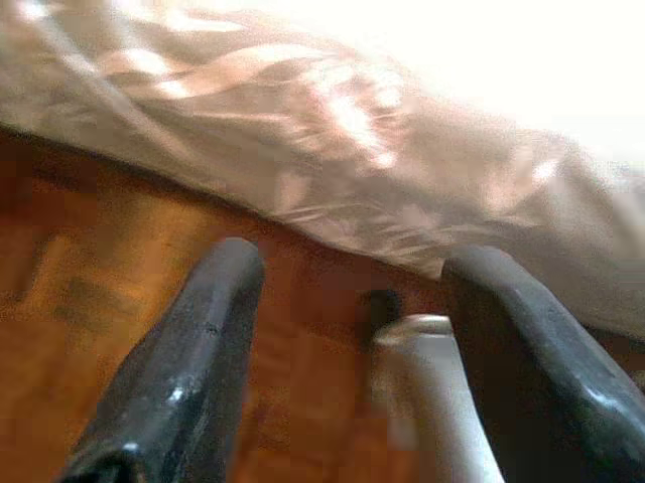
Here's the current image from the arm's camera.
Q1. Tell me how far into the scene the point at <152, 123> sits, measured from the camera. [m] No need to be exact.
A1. 0.30 meters

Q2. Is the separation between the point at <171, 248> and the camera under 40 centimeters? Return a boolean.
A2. false

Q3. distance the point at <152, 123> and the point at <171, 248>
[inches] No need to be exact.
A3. 18 inches

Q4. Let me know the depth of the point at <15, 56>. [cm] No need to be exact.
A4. 27 centimeters

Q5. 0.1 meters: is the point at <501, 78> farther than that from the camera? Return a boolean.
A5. true

